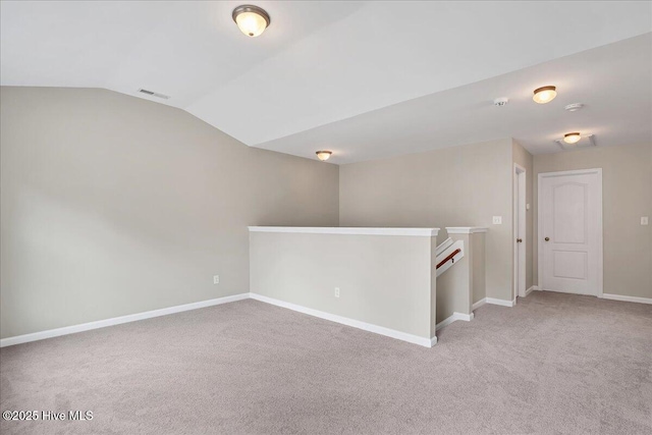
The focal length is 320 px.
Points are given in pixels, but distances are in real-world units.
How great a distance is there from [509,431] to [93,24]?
162 inches

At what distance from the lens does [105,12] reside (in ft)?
7.93

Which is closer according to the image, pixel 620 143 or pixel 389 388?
pixel 389 388

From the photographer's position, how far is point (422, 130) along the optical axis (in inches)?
173

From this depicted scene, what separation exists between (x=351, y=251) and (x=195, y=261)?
239 cm

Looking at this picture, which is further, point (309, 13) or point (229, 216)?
point (229, 216)

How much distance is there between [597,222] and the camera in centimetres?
525

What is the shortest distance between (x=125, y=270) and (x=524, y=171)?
6062 millimetres

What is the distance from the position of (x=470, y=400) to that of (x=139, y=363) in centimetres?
273

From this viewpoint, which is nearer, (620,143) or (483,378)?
(483,378)

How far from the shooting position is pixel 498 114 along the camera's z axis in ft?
12.2

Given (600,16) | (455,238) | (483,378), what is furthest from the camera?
(455,238)

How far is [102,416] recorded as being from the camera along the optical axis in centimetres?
208

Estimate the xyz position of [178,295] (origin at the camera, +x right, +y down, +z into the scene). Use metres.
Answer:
(-2.07, 1.10, 4.51)

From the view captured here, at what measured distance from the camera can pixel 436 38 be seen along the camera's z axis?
255 cm

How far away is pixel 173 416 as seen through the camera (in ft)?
6.77

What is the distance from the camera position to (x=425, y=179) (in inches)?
224

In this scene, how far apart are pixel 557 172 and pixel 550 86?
3.37 meters

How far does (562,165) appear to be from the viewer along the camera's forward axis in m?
5.54

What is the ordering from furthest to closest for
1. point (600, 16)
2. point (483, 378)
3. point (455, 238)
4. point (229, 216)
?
1. point (229, 216)
2. point (455, 238)
3. point (483, 378)
4. point (600, 16)

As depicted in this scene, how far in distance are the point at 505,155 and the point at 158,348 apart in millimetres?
5056

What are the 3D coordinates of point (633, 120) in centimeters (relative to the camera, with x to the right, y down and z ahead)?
(372, -117, 388)

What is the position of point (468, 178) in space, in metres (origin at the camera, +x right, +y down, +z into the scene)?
(2.27, -0.62, 5.14)
